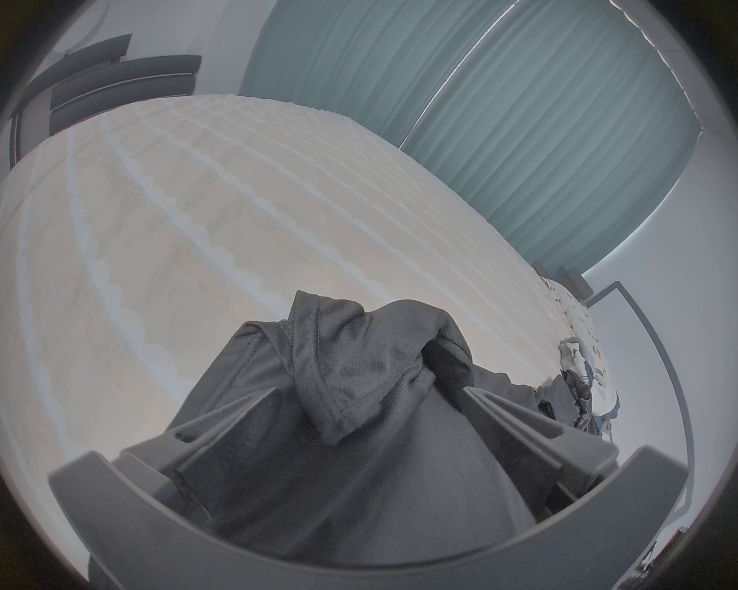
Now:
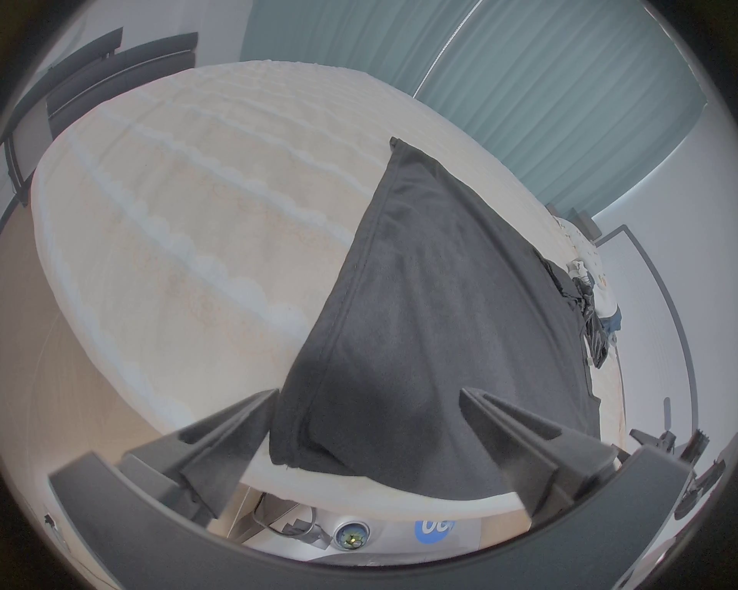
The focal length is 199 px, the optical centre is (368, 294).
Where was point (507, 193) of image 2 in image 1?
[490, 266]
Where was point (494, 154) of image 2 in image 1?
[481, 211]
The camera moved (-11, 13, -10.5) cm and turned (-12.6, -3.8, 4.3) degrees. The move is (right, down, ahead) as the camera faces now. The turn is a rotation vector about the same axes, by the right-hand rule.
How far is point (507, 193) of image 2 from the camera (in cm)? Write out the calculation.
In image 1: (490, 266)
Lens distortion: too large to triangulate
Estimated depth ≈ 49.6 cm
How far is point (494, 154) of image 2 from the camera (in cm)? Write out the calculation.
In image 1: (481, 211)
Lens distortion: too large to triangulate
Estimated depth ≈ 109.9 cm
